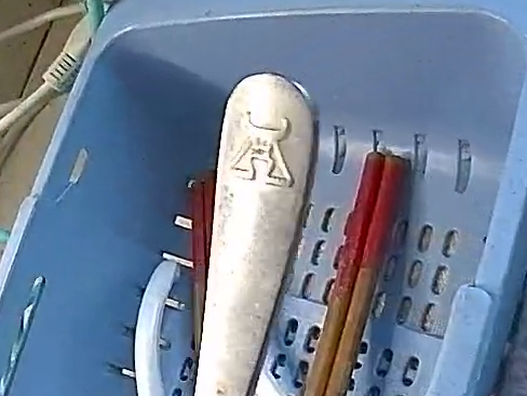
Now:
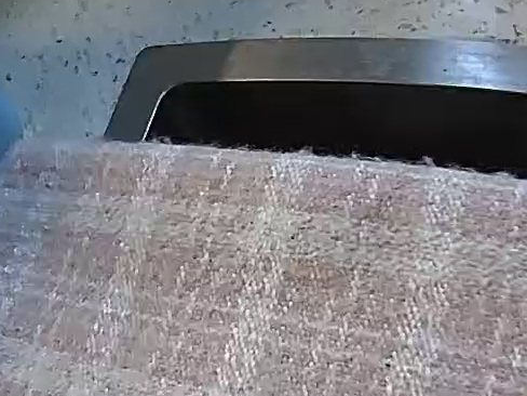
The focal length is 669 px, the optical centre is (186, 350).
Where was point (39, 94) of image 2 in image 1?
hidden
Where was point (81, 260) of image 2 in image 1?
out of view
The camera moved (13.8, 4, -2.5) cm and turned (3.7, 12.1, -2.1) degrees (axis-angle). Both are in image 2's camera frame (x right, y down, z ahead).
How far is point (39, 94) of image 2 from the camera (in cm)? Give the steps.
Match in image 1: hidden, so can't triangulate
Depth ≈ 27.5 cm
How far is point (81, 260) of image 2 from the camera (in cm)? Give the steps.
Match in image 1: out of view, so can't triangulate
Depth ≈ 18.9 cm
